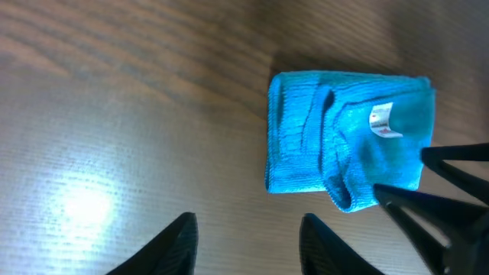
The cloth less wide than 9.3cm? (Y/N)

N

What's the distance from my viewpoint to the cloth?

21.4cm

